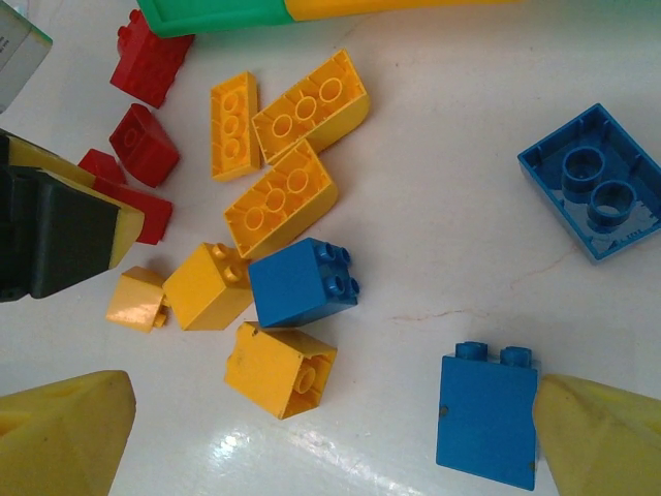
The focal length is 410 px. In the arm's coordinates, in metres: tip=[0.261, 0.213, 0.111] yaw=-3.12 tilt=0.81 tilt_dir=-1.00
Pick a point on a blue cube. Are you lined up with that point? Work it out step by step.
Blue cube: at (302, 282)
Where the gripper would land if it went straight down: (441, 363)
Error right in the picture ≈ -0.053 m
Error up in the picture ≈ 0.035 m
Picture right, in the arm's axes = (cos(yaw), sin(yaw)) = (cos(-3.12), sin(-3.12)) = (-1.000, -0.022)
Picture up, in the arm's axes = (-sin(yaw), cos(yaw)) = (0.022, -1.000)
Move = error right * picture right + error up * picture up = -0.053 * (-1.000, -0.022) + 0.035 * (0.022, -1.000) = (0.054, -0.034) m
Target = tip + move = (0.261, 0.213) + (0.054, -0.034) = (0.315, 0.179) m
Distance to move = sqrt(0.054^2 + (-0.034)^2) = 0.064 m
Lined up (within 0.02 m)? 0.064 >= 0.02, so no
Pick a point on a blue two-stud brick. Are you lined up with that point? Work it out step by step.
Blue two-stud brick: at (485, 419)
Where the gripper would land if it went straight down: (441, 363)
Error right in the picture ≈ 0.023 m
Error up in the picture ≈ -0.015 m
Picture right, in the arm's axes = (cos(yaw), sin(yaw)) = (cos(-3.12), sin(-3.12)) = (-1.000, -0.022)
Picture up, in the arm's axes = (-sin(yaw), cos(yaw)) = (0.022, -1.000)
Move = error right * picture right + error up * picture up = 0.023 * (-1.000, -0.022) + (-0.015) * (0.022, -1.000) = (-0.023, 0.014) m
Target = tip + move = (0.261, 0.213) + (-0.023, 0.014) = (0.238, 0.227) m
Distance to move = sqrt((-0.023)^2 + 0.014^2) = 0.027 m
Lined up (within 0.02 m)? 0.027 >= 0.02, so no
